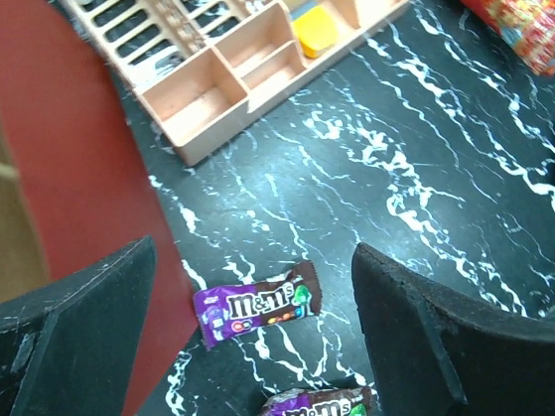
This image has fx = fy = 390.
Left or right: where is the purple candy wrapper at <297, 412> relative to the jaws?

Right.

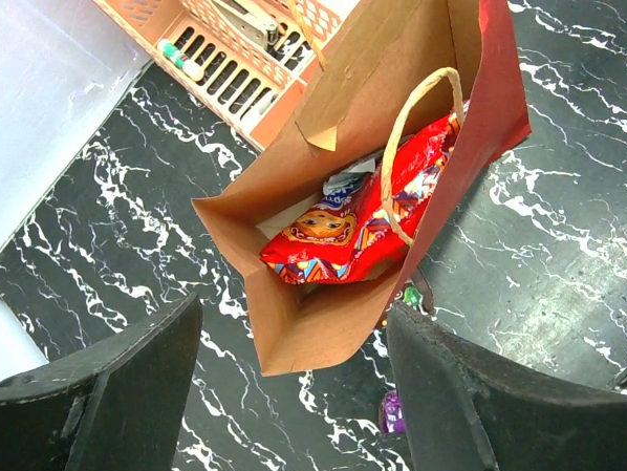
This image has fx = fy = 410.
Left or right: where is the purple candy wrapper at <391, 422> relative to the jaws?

Right.

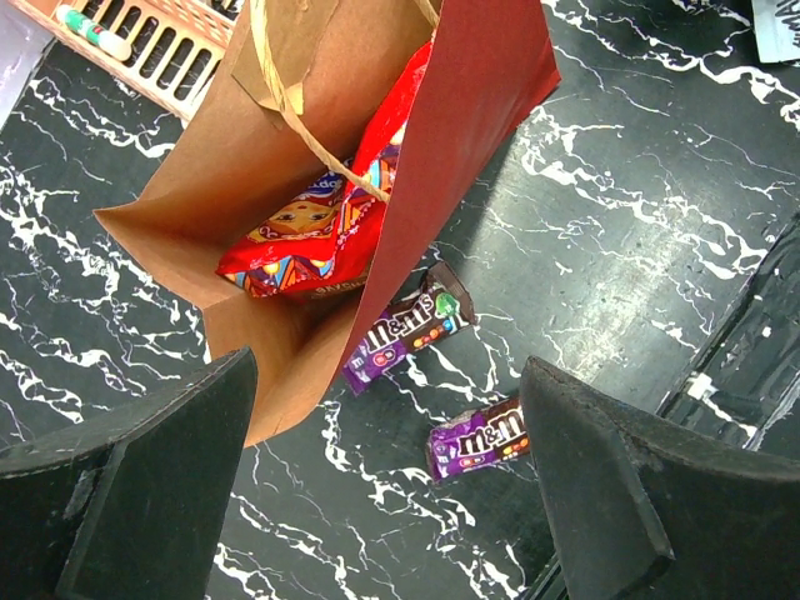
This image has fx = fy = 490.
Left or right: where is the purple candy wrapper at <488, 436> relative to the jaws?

Right.

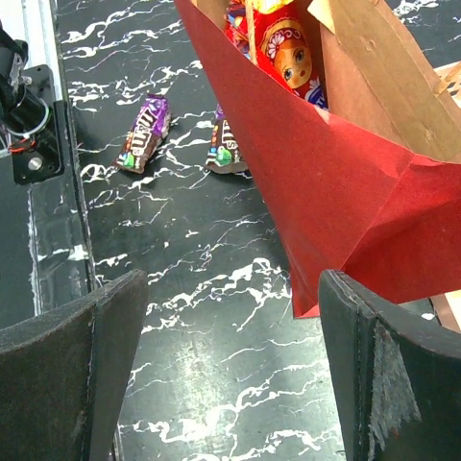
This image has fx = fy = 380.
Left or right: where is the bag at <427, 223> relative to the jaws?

Right.

